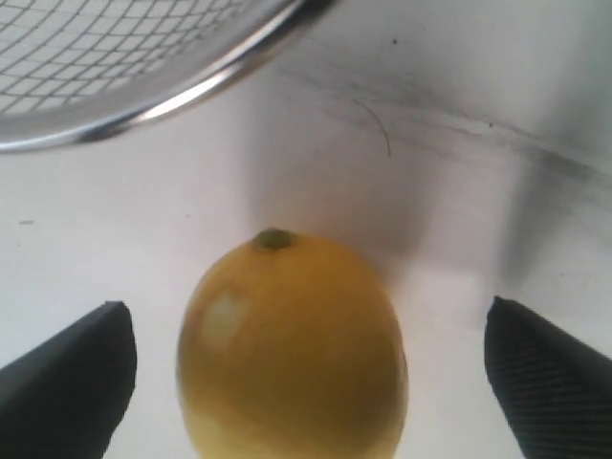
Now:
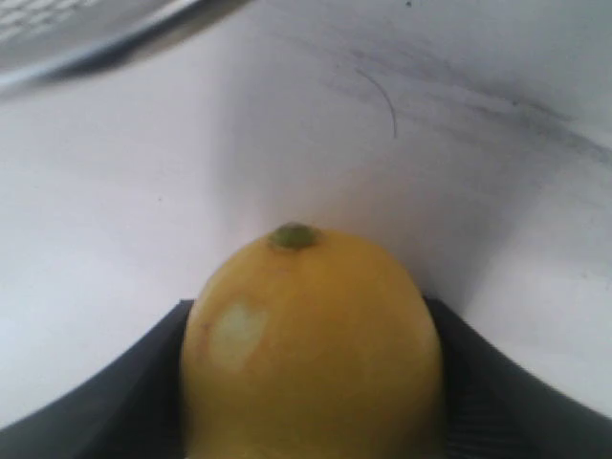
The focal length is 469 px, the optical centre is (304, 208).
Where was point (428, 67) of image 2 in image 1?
[414, 96]
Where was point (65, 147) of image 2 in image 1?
[106, 171]
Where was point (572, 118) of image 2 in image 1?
[541, 137]
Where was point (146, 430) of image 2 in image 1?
on the gripper
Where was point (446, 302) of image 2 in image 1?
moved
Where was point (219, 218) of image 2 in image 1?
[238, 230]
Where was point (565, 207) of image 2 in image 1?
[540, 216]
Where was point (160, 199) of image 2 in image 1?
[186, 214]
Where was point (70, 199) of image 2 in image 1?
[110, 216]
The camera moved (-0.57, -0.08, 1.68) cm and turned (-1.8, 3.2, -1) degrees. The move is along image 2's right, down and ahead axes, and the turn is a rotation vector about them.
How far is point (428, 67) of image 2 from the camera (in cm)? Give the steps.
Match in image 1: (414, 96)
Lens distortion: small
Corrected for the turn = (414, 96) rotated by (1.8, -3.2, 1) degrees = (389, 83)
Parallax in x = 389 - 428 = -39 px
Pixels from centre = 389 - 304 = 85 px
Depth = (focal length * move right - pixels from centre * move ahead) / parallax = (469 * (-0.57) - 85 * 1.68) / (-39) = (-267.33 - 142.8) / (-39) = -410.13 / (-39) = 10.5 cm
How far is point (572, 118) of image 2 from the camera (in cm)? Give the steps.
Match in image 1: (541, 137)
Lens distortion: small
Corrected for the turn = (541, 137) rotated by (1.8, -3.2, 1) degrees = (511, 128)
Parallax in x = 511 - 572 = -61 px
Pixels from centre = 511 - 304 = 207 px
Depth = (focal length * move right - pixels from centre * move ahead) / parallax = (469 * (-0.57) - 207 * 1.68) / (-61) = (-267.33 - 347.76) / (-61) = -615.09 / (-61) = 10.1 cm
